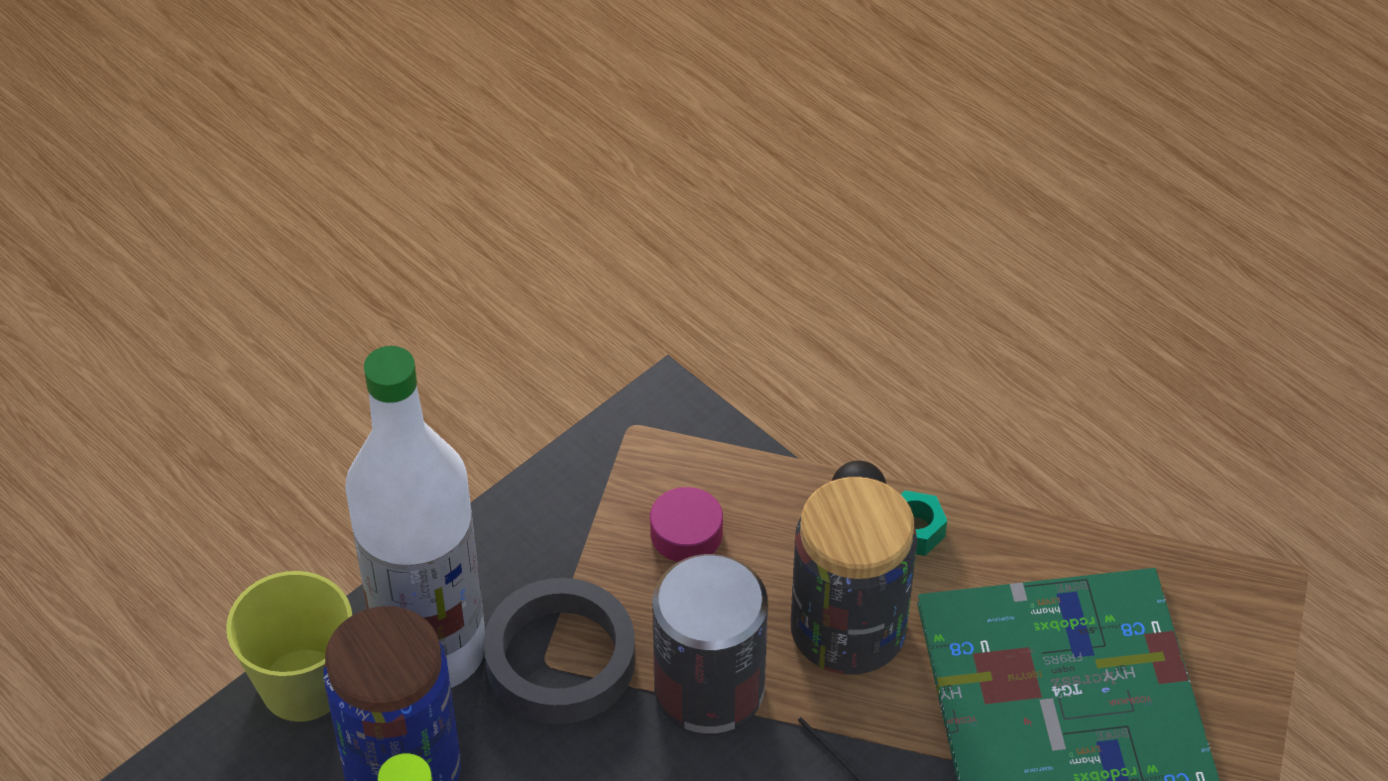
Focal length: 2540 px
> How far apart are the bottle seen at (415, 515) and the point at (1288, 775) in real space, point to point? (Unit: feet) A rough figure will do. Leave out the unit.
4
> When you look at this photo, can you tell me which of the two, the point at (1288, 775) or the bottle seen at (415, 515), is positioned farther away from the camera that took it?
point at (1288, 775)
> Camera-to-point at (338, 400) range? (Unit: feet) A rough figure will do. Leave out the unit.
10
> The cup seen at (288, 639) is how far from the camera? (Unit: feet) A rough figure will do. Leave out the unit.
6
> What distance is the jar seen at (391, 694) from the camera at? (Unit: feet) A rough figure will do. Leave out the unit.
5
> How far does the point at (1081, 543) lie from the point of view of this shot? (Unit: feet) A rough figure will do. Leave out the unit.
6
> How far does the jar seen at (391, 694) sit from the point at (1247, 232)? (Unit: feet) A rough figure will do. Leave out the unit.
6
